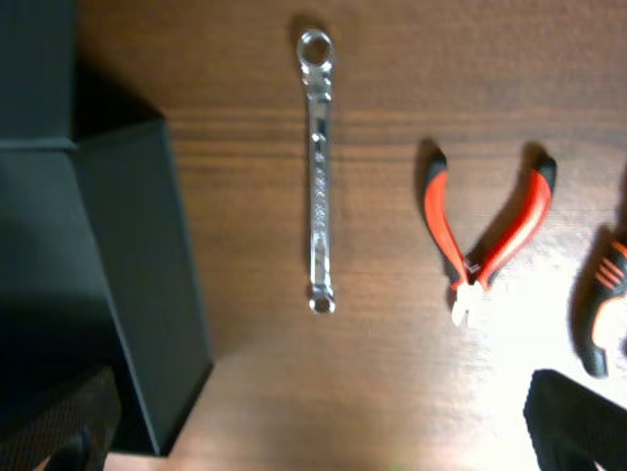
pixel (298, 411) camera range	0.33 meters
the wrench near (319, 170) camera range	0.24 meters
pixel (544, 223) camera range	0.24 meters
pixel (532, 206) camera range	0.22 meters
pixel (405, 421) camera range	0.32 meters
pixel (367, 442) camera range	0.33 meters
